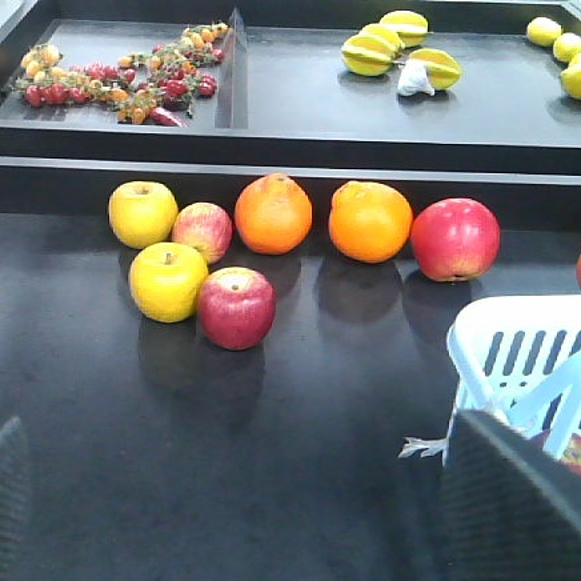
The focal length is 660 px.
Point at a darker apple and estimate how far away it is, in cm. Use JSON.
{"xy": [455, 236], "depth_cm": 69.4}
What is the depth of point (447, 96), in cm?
116.9
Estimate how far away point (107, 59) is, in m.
1.25
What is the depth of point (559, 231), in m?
0.84
